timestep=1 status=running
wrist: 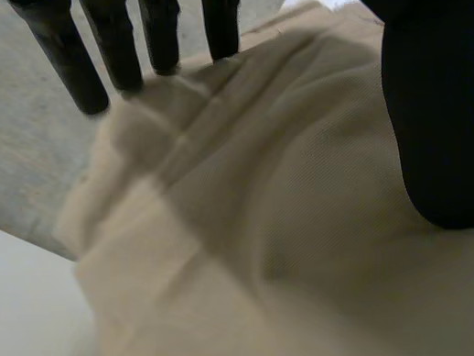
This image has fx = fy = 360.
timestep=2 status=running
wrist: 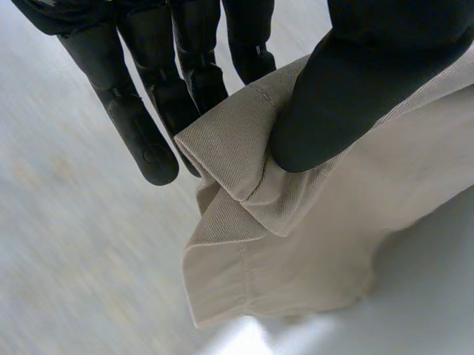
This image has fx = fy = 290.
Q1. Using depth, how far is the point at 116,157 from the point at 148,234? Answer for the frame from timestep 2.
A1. A string stretched from the point at 116,157 to the point at 148,234 would measure 15.3cm.

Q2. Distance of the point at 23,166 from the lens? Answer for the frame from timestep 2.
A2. Relative to the camera, the point at 23,166 sits at a depth of 48.5cm.

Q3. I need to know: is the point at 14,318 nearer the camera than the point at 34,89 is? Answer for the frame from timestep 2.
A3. yes

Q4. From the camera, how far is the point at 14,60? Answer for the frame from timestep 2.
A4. The point at 14,60 sits 51.4cm from the camera.

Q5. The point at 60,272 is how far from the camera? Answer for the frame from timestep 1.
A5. Seen from the camera, the point at 60,272 lies at a depth of 45.9cm.

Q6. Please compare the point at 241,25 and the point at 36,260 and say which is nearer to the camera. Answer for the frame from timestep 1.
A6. Between the point at 241,25 and the point at 36,260, the lens is nearest to the point at 36,260.

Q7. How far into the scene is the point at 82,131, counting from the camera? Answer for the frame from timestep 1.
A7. Along the camera's viewing axis, the point at 82,131 is 48.6cm out.

